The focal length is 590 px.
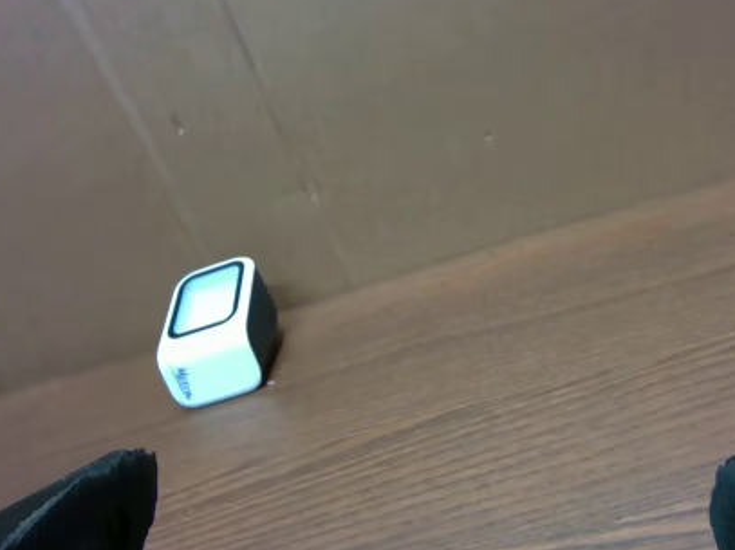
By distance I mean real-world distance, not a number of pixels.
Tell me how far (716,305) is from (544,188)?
0.773 ft

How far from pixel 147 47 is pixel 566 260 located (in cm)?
44.6

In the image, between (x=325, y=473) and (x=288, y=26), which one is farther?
(x=288, y=26)

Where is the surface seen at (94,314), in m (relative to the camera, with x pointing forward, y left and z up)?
(0.730, 0.318, -0.047)

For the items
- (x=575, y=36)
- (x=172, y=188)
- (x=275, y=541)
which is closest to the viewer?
(x=275, y=541)

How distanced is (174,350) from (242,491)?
16.7 cm

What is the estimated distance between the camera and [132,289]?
70.7cm

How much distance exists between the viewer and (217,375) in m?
0.536

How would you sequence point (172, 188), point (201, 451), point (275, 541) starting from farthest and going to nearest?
point (172, 188) → point (201, 451) → point (275, 541)

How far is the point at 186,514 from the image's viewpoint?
0.423 meters

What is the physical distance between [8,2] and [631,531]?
0.673 meters

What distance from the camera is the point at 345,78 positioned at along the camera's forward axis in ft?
1.860

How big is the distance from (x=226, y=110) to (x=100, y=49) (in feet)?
0.421

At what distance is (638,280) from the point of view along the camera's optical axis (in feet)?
1.497

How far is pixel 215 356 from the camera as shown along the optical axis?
527mm

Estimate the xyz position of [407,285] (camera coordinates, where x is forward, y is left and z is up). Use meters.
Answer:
(0.616, -0.043, -0.011)

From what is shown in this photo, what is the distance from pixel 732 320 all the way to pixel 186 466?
1.371 feet

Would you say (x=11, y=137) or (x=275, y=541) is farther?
(x=11, y=137)

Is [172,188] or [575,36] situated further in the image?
[172,188]

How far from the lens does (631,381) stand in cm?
35.8

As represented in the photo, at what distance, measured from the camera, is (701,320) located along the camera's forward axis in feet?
1.254

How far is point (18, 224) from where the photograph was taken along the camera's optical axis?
0.689 meters

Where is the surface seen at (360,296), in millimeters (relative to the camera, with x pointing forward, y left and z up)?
(637, 6, -23)
